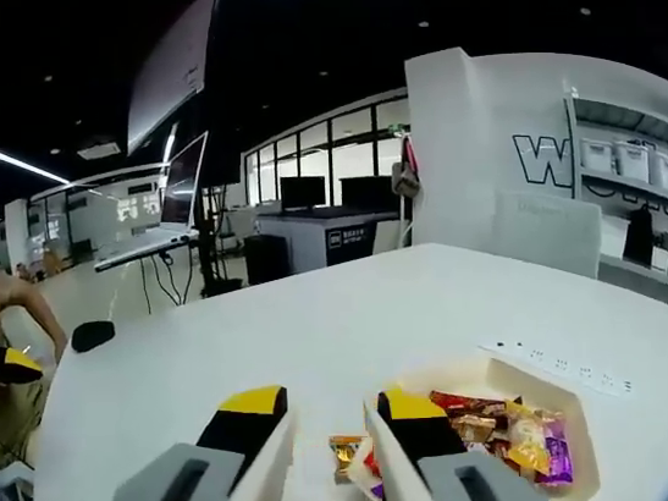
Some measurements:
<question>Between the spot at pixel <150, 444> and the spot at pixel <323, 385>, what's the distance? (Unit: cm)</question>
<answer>Roughly 19.7 cm</answer>
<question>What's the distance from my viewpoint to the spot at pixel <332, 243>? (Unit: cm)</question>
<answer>Roughly 218.6 cm</answer>
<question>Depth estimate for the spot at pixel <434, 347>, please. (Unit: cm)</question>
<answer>Roughly 30.8 cm</answer>
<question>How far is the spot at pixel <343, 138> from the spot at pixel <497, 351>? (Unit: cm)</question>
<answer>Roughly 417.1 cm</answer>
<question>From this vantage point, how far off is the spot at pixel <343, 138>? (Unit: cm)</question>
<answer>Roughly 395.2 cm</answer>
